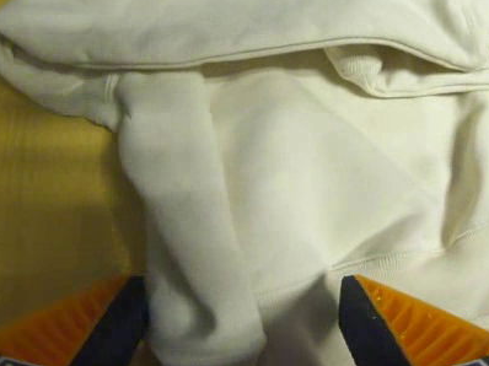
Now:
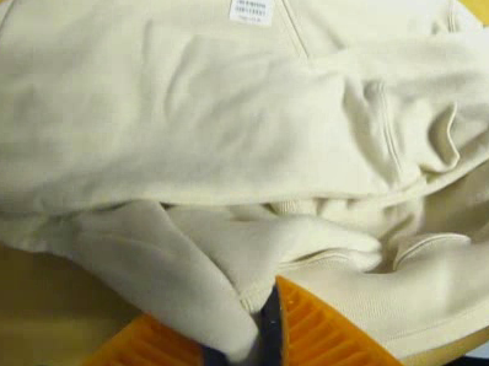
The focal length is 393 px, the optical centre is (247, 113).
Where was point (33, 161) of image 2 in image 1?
[84, 12]
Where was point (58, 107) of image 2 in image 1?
out of view
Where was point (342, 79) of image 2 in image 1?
out of view
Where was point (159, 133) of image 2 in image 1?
out of view
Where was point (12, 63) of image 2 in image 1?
out of view
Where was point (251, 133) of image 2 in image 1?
out of view
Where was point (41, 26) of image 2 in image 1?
out of view
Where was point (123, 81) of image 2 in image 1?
out of view
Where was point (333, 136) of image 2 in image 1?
out of view
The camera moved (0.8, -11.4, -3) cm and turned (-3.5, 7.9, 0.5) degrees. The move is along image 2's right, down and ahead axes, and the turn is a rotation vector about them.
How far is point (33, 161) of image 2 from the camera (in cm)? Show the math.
In image 1: (84, 12)
Lens distortion: too large to triangulate
Depth ≈ 21.9 cm
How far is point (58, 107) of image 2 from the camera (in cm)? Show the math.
In image 1: out of view, so can't triangulate
Depth ≈ 24.2 cm
